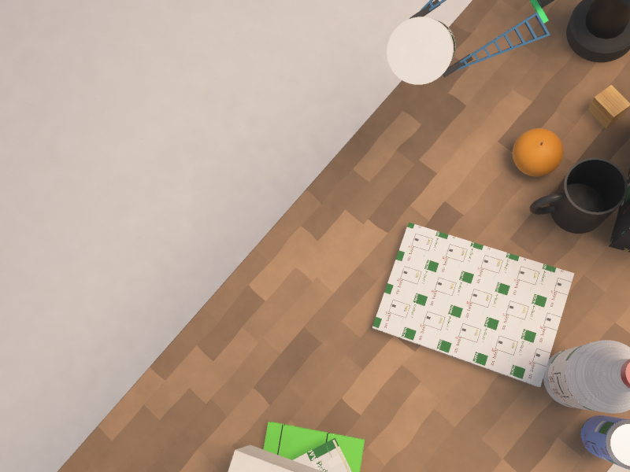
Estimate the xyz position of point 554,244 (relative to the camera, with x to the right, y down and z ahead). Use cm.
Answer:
(33.7, 1.2, 89.8)

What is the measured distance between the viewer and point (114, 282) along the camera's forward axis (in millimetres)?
2036

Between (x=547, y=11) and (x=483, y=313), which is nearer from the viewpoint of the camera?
(x=483, y=313)

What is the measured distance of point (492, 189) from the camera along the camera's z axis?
93.1cm

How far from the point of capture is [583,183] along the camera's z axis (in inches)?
35.55

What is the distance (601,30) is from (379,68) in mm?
1182

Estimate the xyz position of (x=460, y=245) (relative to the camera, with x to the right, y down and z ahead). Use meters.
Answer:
(0.205, 0.013, 0.903)

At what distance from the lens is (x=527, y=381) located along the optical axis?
84.6 cm

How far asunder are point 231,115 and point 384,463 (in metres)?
1.462

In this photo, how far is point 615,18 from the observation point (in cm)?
86.5

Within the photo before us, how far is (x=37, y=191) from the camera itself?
2.162m

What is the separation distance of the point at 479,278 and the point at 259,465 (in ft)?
1.264

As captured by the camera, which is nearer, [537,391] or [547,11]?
[537,391]

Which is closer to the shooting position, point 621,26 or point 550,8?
point 621,26

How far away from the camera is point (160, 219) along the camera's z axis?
205.8 centimetres

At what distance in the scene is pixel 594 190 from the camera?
0.901m

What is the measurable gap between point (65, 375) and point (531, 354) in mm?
1586
